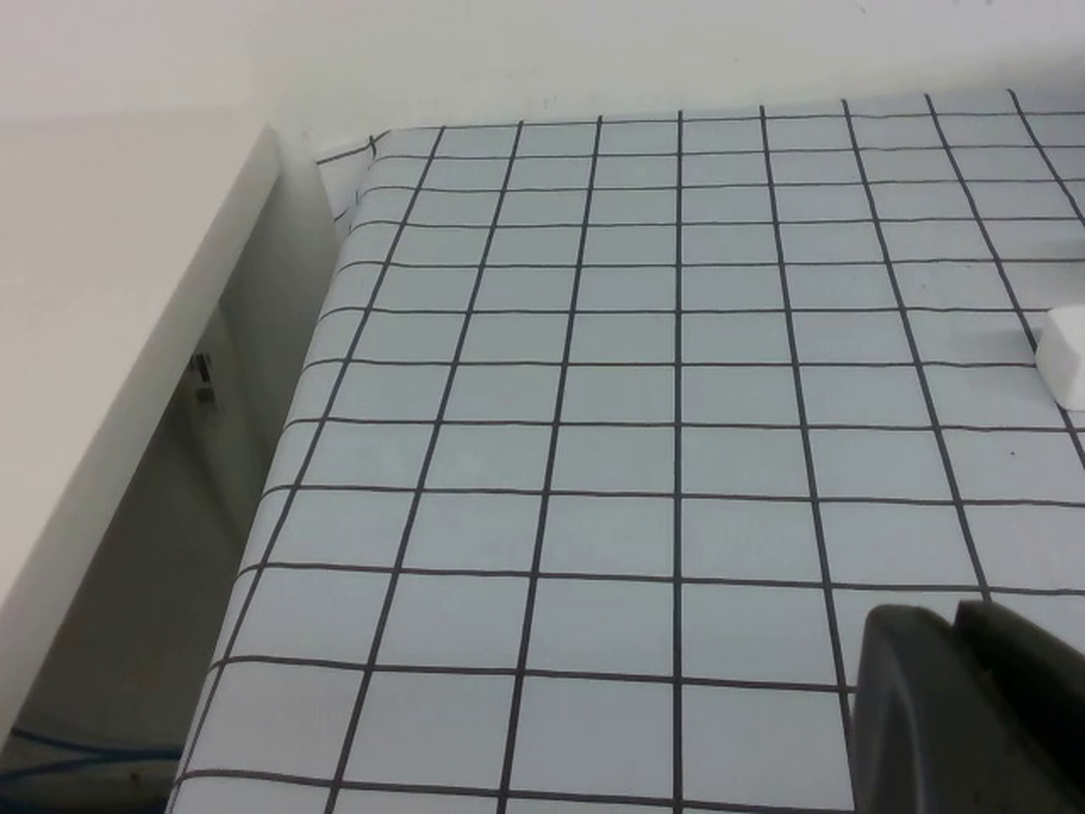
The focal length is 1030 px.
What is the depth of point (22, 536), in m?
0.36
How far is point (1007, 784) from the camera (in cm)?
7.8
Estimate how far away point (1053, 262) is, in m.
0.46
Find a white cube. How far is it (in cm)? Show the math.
Pixel: (1060, 355)
Edge pixels: (1060, 307), (1060, 404)
Size in the image = 404 - 307 = 97 px
Physical size ≈ 3.7 cm
Depth = focal length × physical size / size in the image = 1030 × 3.7 / 97 = 39.3 cm
